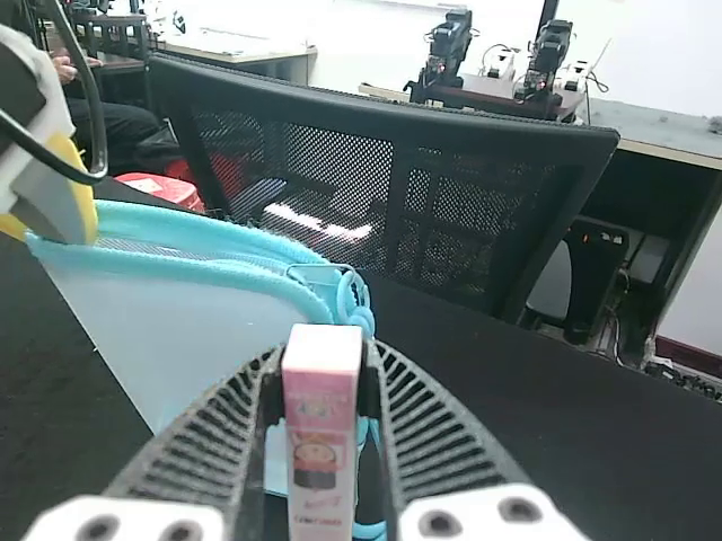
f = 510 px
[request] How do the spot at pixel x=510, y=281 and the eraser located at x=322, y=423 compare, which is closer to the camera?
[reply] In this photo, of the spot at pixel x=510, y=281 and the eraser located at x=322, y=423, the one closer to the camera is the eraser located at x=322, y=423.
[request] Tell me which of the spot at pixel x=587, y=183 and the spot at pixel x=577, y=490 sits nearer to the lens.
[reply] Comparing the spot at pixel x=587, y=183 with the spot at pixel x=577, y=490, the nearer to the camera is the spot at pixel x=577, y=490.
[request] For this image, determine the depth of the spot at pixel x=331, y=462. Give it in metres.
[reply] The spot at pixel x=331, y=462 appears at a camera distance of 0.132 m.
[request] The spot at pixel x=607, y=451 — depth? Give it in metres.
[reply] Measured from the camera, the spot at pixel x=607, y=451 is 0.359 m away.
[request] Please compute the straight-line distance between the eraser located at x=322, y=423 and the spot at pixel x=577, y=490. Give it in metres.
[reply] The actual distance between the eraser located at x=322, y=423 and the spot at pixel x=577, y=490 is close to 0.278 m.
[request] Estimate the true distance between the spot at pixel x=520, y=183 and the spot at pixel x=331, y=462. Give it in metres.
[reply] As the crow flies, the spot at pixel x=520, y=183 to the spot at pixel x=331, y=462 is 0.411 m.
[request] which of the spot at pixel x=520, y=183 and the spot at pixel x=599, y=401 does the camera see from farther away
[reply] For the spot at pixel x=520, y=183 versus the spot at pixel x=599, y=401, the deeper object is the spot at pixel x=520, y=183.
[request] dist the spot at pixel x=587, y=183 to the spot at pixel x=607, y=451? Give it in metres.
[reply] The distance from the spot at pixel x=587, y=183 to the spot at pixel x=607, y=451 is 0.233 m.
